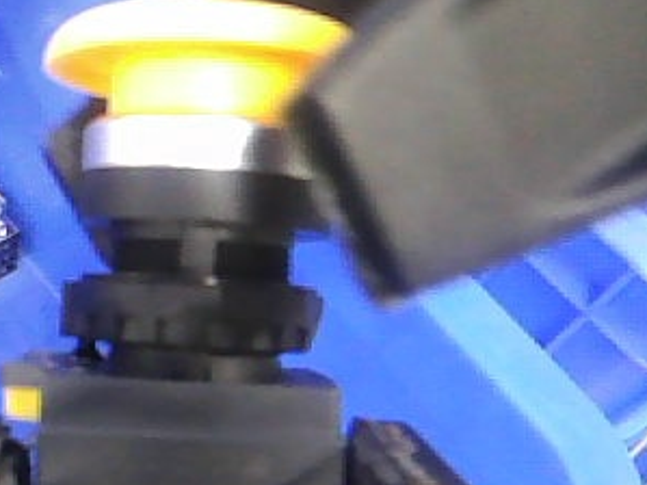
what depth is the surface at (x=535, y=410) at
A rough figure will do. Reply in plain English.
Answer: The camera is 24 centimetres from the surface at (x=535, y=410).
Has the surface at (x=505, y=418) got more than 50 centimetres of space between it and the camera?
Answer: nope
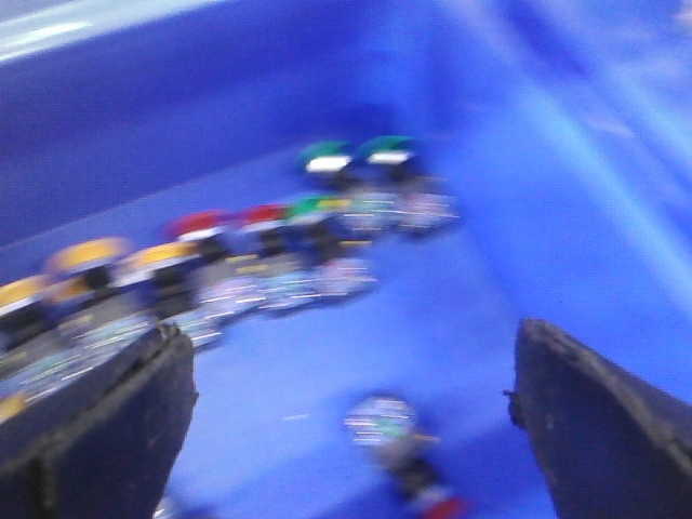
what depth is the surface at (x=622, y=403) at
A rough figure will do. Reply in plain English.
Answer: The camera is 7 centimetres from the surface at (x=622, y=403).
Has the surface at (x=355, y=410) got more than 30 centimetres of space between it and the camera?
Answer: yep
